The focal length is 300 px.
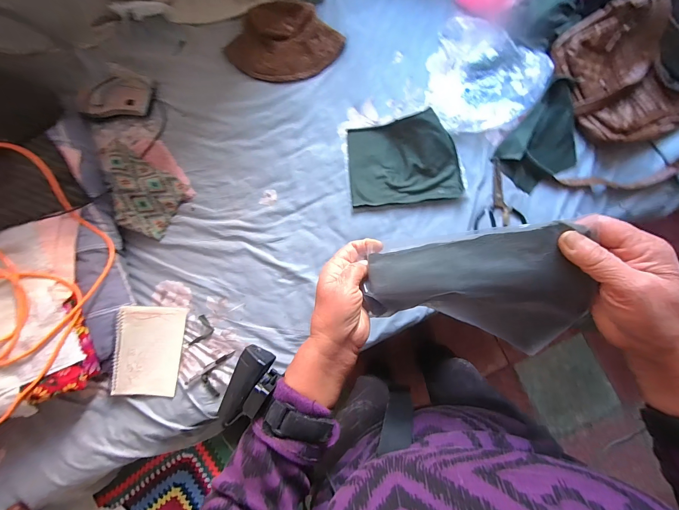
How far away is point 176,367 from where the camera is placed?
0.757 meters

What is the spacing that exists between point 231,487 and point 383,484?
0.152m

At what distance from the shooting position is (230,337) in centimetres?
74.5

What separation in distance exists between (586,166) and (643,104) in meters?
0.171

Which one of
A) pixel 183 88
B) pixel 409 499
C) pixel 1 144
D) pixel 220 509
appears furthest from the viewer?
pixel 183 88

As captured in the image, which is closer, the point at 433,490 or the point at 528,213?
the point at 433,490

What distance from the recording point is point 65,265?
0.665 meters

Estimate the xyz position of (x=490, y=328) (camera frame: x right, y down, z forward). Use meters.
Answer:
(0.217, 0.105, 0.430)

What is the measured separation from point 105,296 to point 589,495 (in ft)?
2.863

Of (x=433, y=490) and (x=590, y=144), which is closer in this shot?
(x=433, y=490)

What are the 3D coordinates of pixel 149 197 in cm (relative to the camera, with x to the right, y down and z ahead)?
(-47.9, -14.6, 75.3)

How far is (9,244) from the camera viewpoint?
61.8 centimetres

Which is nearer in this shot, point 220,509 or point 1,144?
point 220,509

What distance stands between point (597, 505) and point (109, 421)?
92.5 cm

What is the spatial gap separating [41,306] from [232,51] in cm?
75.5

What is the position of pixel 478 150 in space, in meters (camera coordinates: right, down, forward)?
(0.348, -0.260, 0.748)

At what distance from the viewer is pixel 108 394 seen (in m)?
0.722

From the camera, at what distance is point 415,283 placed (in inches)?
11.84

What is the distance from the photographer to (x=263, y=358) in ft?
0.972

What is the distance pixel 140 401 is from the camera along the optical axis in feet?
2.371

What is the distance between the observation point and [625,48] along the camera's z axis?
685mm

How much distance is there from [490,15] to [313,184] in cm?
63.0

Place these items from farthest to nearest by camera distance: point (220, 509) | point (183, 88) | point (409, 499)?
point (183, 88) → point (220, 509) → point (409, 499)
